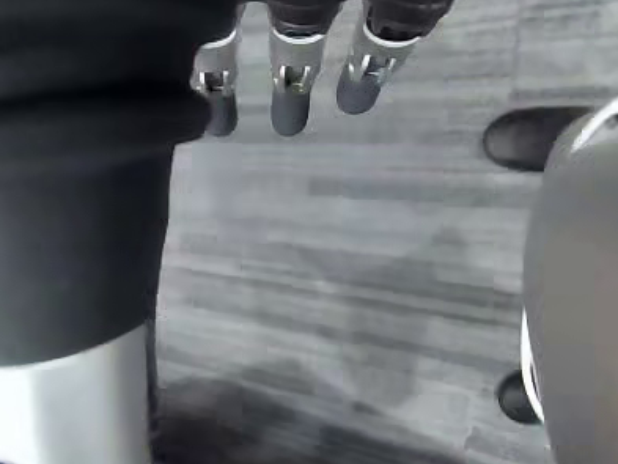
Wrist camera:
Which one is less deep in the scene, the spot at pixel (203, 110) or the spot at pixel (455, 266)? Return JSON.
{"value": "spot at pixel (203, 110)"}

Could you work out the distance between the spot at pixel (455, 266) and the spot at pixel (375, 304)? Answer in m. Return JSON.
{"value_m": 0.112}

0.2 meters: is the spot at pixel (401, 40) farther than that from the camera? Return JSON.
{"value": false}

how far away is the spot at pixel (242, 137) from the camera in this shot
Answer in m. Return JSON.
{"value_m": 0.693}

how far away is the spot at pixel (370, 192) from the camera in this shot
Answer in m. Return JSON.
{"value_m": 0.635}

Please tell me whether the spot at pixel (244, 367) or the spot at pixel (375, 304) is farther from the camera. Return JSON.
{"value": "spot at pixel (244, 367)"}

